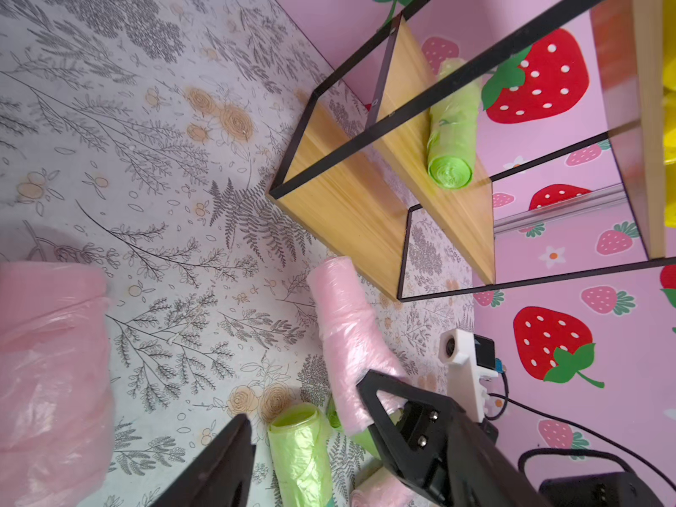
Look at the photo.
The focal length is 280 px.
Q1. Where is the green roll at (453, 115) vertically in the frame compared to the big pink roll at (355, 349), up or down?
A: down
B: up
A1. B

Q2. From the gripper, is the green roll at (453, 115) toward the right or left edge of the image?
A: left
B: right
A2. B

